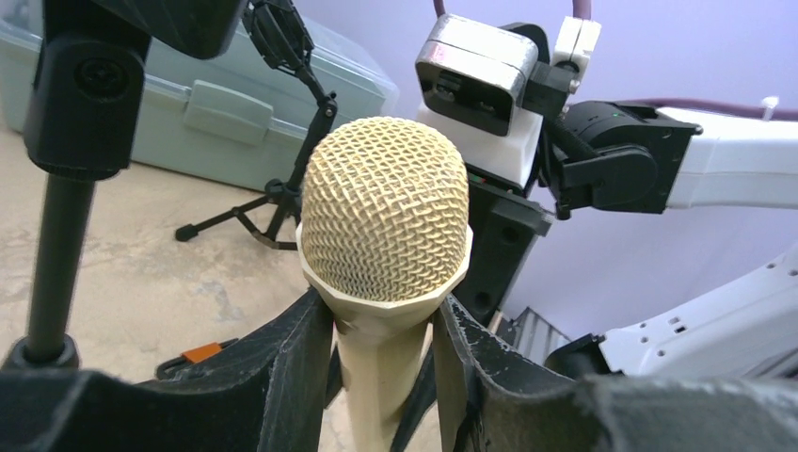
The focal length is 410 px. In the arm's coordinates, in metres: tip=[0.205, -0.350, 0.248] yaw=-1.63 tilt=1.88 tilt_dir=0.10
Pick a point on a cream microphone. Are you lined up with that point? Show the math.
Cream microphone: pixel (383, 231)
Spot straight below the gripper: below the picture
Gap right in the picture ≈ -0.020 m
Gap up in the picture ≈ -0.038 m, ignoring height (the point only appears above the landing spot because of the viewpoint)
Picture right, in the arm's axes = (cos(yaw), sin(yaw)) = (cos(-1.63), sin(-1.63)) = (-0.059, -0.998)
Picture up, in the arm's axes = (-sin(yaw), cos(yaw)) = (0.998, -0.059)
Move = gap right · picture right + gap up · picture up = -0.020 · (-0.059, -0.998) + (-0.038) · (0.998, -0.059) = (-0.037, 0.022) m
Target = tip + move = (0.205, -0.350) + (-0.037, 0.022) = (0.168, -0.328) m
Distance to move = √((-0.037)² + 0.022²) = 0.043 m
Lined up (within 0.02 m)? 0.043 ≥ 0.02, so no
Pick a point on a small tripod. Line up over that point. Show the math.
Small tripod: pixel (273, 21)
Spot straight below the gripper: below the picture
Gap right in the picture ≈ -0.128 m
Gap up in the picture ≈ 0.255 m
Picture right, in the arm's axes = (cos(yaw), sin(yaw)) = (cos(-1.63), sin(-1.63)) = (-0.059, -0.998)
Picture up, in the arm's axes = (-sin(yaw), cos(yaw)) = (0.998, -0.059)
Move = gap right · picture right + gap up · picture up = -0.128 · (-0.059, -0.998) + 0.255 · (0.998, -0.059) = (0.262, 0.113) m
Target = tip + move = (0.205, -0.350) + (0.262, 0.113) = (0.467, -0.237) m
Distance to move = √(0.262² + 0.113²) = 0.285 m
Lined up before the move (within 0.02 m)? 0.285 ≥ 0.02, so no
